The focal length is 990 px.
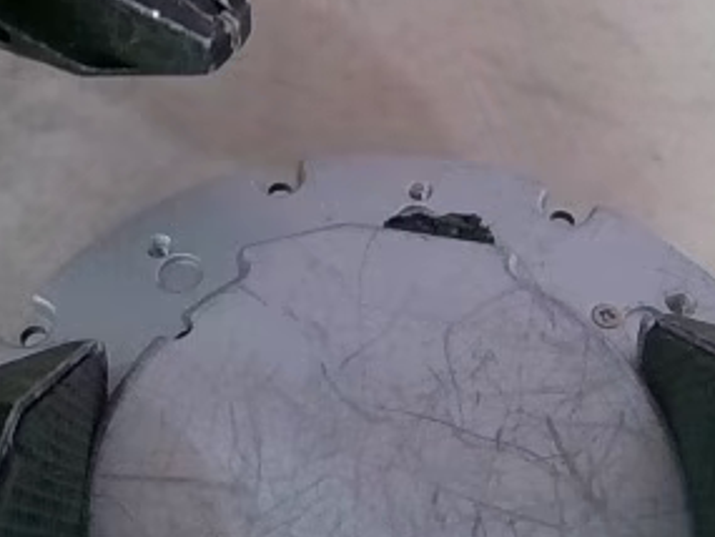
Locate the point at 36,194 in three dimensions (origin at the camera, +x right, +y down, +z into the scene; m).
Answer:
(-0.055, -0.013, 0.167)

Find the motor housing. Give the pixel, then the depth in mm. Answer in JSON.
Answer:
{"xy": [377, 505], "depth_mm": 94}

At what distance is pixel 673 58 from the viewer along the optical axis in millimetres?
183

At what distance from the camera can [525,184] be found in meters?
0.12

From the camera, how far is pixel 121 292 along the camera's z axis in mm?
113

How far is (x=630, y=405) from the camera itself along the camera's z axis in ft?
0.33

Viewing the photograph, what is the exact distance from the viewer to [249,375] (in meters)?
0.10

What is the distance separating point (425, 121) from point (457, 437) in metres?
0.09

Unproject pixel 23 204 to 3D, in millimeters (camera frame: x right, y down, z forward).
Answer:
(-57, -11, 165)

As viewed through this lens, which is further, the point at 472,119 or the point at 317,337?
the point at 472,119

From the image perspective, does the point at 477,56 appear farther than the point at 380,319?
Yes

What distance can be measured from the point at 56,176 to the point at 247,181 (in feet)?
0.20

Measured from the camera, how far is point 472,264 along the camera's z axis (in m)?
0.11

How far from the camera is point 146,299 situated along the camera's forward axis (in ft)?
0.37

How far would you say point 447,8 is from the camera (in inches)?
7.60

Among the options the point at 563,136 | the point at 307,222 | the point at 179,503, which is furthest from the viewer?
the point at 563,136

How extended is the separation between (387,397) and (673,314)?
35 mm

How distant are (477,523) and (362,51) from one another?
115 mm
